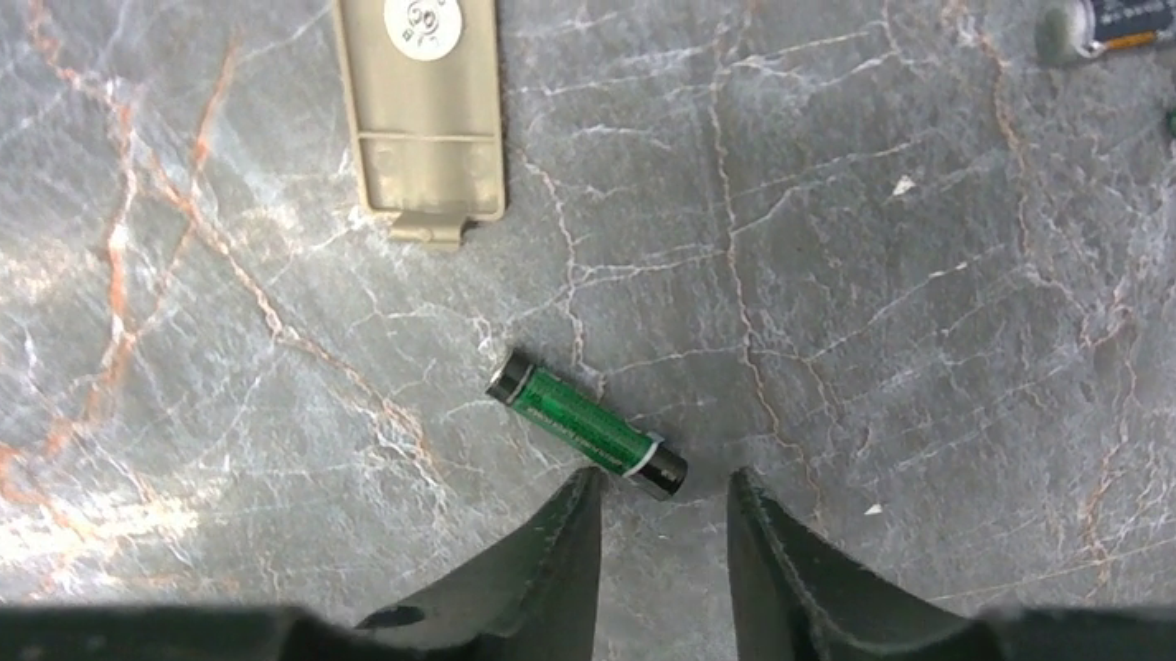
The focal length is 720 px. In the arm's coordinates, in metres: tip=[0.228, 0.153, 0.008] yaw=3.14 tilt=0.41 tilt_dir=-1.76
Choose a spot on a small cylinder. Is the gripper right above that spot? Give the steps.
Small cylinder: pixel (632, 454)
Going straight down, the gripper lands at: (663, 478)
Error right in the picture ~ -0.007 m
Error up in the picture ~ 0.009 m
Picture right, in the arm's axes = (cos(yaw), sin(yaw)) = (cos(3.14), sin(3.14)) = (-1.000, 0.002)
Picture up, in the arm's axes = (-sin(yaw), cos(yaw)) = (-0.002, -1.000)
Move = error right * picture right + error up * picture up = -0.007 * (-1.000, 0.002) + 0.009 * (-0.002, -1.000) = (0.007, -0.009) m
Target = tip + move = (0.228, 0.153) + (0.007, -0.009) = (0.235, 0.144) m
Length of the move = sqrt(0.007**2 + (-0.009)**2) = 0.011 m
Lined up (within 0.02 m)? 0.011 < 0.02, so yes
